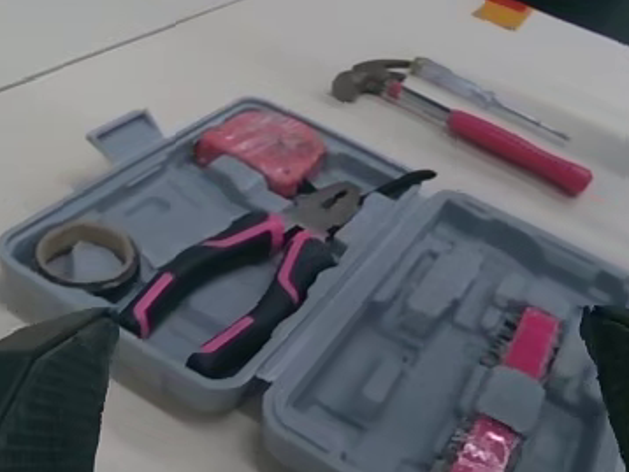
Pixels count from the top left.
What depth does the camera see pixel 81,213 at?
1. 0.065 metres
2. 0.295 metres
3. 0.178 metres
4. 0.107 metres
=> 2. 0.295 metres
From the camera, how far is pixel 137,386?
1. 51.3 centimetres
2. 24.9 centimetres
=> 2. 24.9 centimetres
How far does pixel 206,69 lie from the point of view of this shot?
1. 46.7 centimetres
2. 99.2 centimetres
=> 1. 46.7 centimetres
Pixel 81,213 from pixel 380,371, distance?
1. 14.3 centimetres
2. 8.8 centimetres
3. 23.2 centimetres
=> 1. 14.3 centimetres
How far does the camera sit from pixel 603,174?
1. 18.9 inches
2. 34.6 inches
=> 1. 18.9 inches
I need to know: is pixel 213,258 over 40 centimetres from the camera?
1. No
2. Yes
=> 1. No
